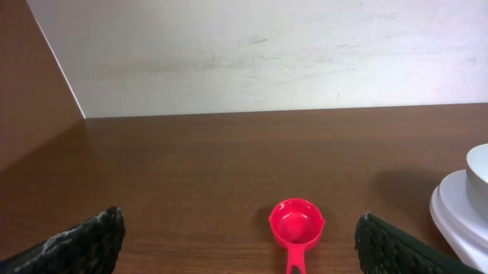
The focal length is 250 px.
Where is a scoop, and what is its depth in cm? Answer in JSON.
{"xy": [297, 221], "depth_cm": 29.6}
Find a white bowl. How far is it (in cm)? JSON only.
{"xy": [476, 158], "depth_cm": 25.9}
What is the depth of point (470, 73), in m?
0.533
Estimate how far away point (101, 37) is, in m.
0.588
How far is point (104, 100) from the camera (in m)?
0.671
